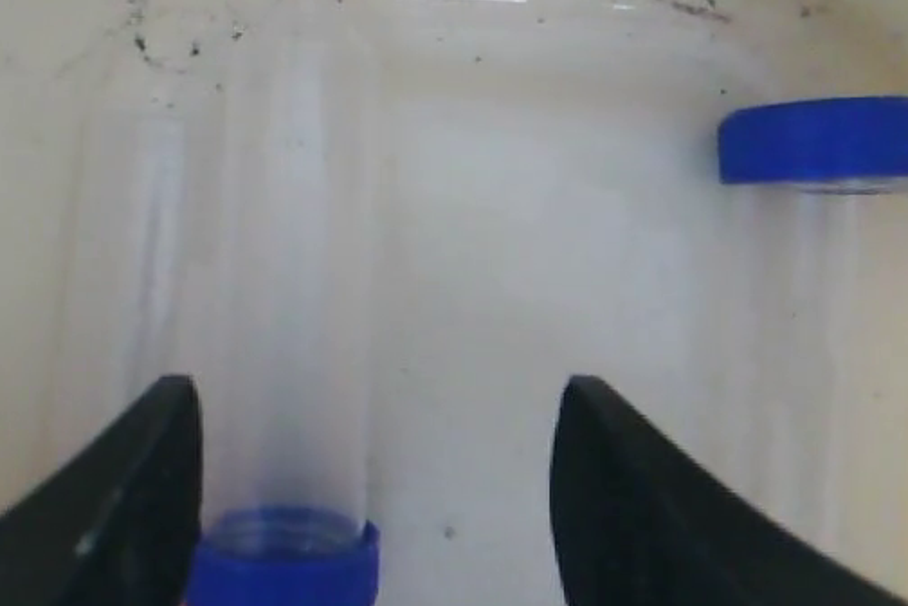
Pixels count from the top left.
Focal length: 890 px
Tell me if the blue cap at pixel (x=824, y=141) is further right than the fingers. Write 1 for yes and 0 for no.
1
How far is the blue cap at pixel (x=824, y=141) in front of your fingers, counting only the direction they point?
48 millimetres
